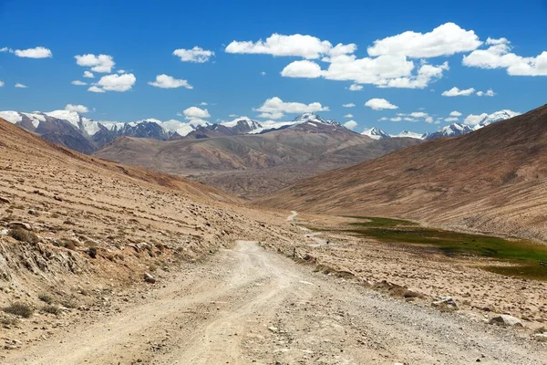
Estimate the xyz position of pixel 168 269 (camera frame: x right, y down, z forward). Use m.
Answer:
(-6.98, 5.78, 33.84)

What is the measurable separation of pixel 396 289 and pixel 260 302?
10.1 metres

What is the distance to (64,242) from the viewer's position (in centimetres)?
2847

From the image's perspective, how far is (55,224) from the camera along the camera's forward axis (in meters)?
37.8

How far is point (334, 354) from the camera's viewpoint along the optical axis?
17203 millimetres

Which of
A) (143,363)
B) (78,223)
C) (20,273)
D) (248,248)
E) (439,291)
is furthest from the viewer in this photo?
(248,248)

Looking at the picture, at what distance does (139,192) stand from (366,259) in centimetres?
3592

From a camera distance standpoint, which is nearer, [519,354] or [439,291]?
[519,354]

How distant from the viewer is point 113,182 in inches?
3147

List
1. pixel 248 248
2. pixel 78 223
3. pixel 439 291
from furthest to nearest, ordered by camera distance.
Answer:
pixel 248 248 → pixel 78 223 → pixel 439 291

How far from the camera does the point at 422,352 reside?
18.0 metres

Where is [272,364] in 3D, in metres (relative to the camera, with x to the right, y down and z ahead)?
(-0.04, 5.68, 15.95)

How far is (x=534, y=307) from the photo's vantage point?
3189 centimetres

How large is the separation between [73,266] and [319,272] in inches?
785

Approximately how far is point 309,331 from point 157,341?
5.93 meters

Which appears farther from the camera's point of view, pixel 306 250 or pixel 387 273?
pixel 306 250

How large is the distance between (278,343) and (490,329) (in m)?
9.93

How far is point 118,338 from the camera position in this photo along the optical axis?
17797 mm

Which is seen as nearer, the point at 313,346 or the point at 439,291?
the point at 313,346

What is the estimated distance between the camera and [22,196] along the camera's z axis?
4959 centimetres

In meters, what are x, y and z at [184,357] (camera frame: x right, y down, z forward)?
(-2.83, 5.56, 16.25)

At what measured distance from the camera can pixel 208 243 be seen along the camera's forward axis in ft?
171

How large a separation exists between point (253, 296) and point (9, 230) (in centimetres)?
1309
